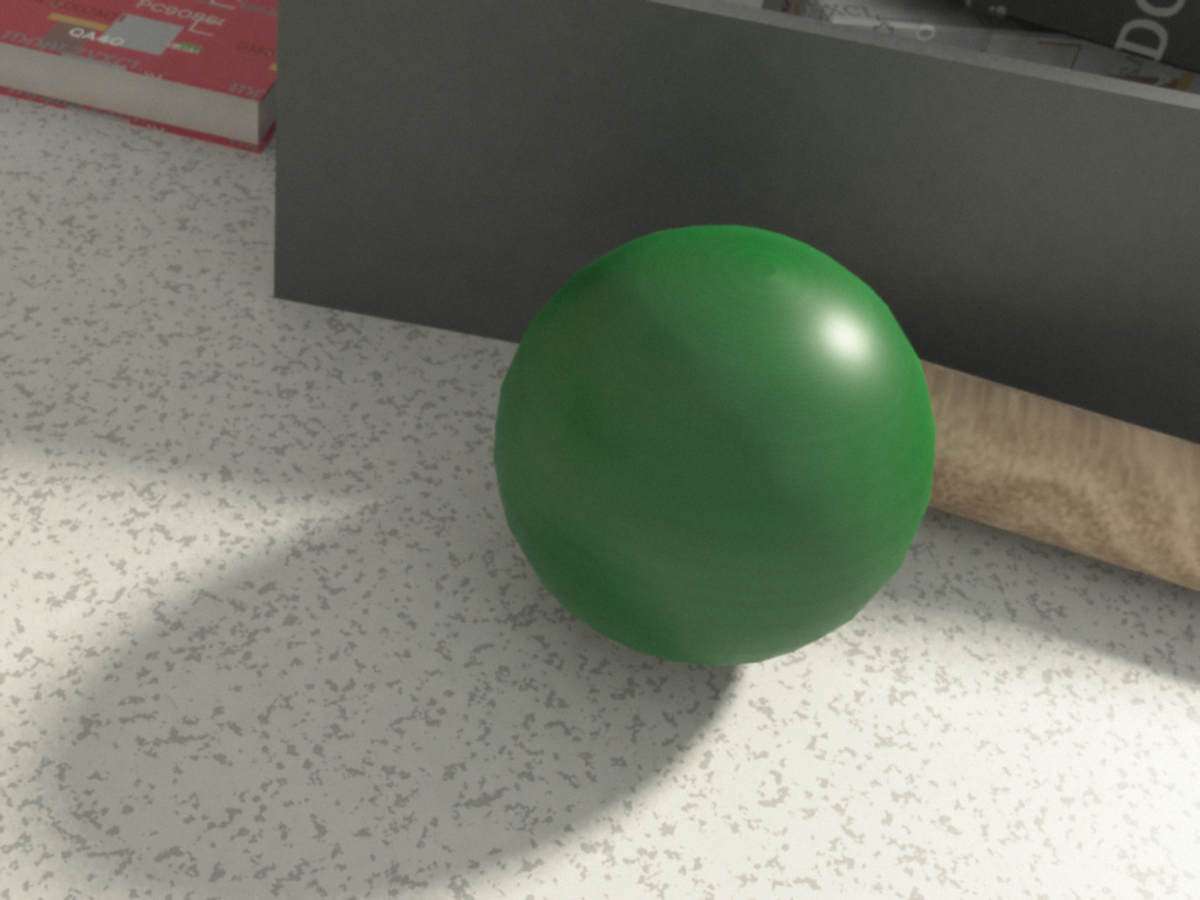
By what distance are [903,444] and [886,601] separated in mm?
58

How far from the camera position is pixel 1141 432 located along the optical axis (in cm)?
25.6

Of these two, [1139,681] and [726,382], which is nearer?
[726,382]

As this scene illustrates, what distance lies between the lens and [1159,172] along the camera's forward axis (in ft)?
0.82

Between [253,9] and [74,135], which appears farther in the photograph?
[253,9]

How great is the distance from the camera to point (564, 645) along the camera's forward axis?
0.23 meters

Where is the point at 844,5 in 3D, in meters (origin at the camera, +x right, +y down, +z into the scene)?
(0.056, -0.101, 0.330)

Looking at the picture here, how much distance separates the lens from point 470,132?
0.26 meters

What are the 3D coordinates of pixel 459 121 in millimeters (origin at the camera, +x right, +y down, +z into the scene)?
(-25, -58, 255)

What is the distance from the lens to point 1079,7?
1.039 ft

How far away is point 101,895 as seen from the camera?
7.43 inches

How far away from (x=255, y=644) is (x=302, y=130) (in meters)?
0.09

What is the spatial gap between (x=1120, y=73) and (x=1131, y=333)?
105 millimetres

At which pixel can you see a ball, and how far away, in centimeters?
(714,445), 18.9 centimeters

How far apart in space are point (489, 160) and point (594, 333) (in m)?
0.07

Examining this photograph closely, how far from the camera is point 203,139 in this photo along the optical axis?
320 millimetres

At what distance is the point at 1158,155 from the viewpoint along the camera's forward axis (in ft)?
0.81

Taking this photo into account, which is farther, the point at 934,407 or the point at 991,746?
the point at 934,407
